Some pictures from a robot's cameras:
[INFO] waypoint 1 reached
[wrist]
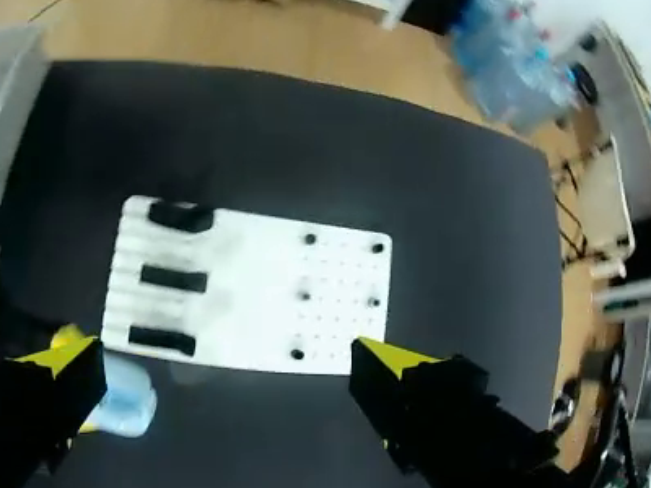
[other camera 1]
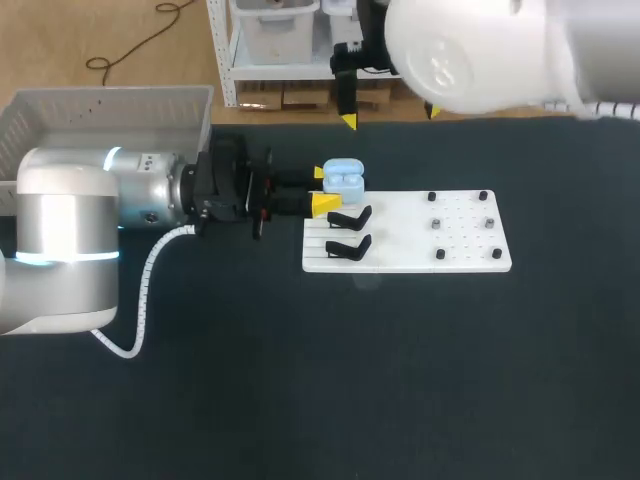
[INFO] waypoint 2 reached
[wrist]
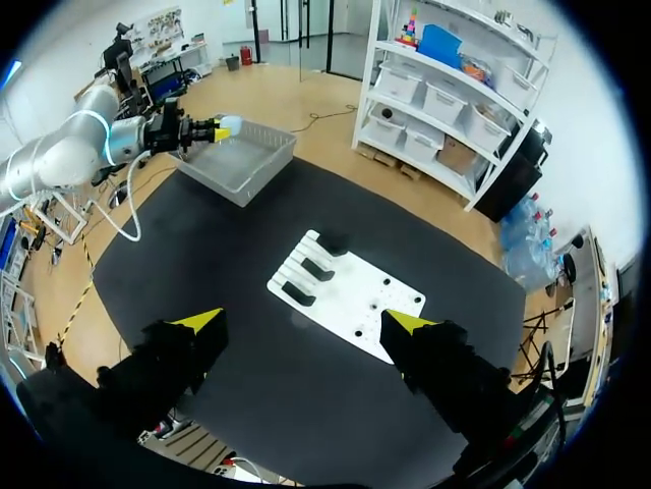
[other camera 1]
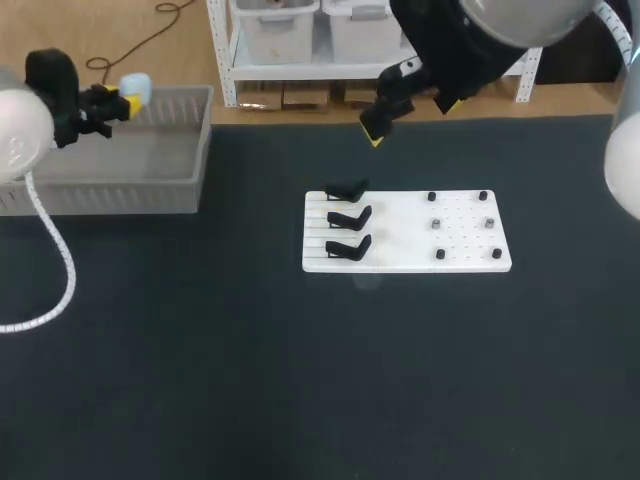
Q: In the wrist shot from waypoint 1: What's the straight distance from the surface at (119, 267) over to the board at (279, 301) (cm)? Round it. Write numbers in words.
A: Seventeen centimetres.
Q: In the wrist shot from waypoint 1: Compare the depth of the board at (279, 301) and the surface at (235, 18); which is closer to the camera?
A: The board at (279, 301).
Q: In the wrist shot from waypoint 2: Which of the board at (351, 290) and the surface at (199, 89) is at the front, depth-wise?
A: The board at (351, 290).
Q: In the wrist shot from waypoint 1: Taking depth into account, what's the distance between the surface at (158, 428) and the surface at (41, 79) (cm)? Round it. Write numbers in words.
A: Forty-six centimetres.
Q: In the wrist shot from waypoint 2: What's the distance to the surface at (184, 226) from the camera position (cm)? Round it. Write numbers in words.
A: Forty-seven centimetres.
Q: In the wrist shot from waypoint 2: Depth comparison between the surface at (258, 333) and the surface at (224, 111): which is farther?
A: The surface at (224, 111).
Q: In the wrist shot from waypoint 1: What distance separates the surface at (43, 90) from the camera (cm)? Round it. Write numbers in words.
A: Thirty centimetres.
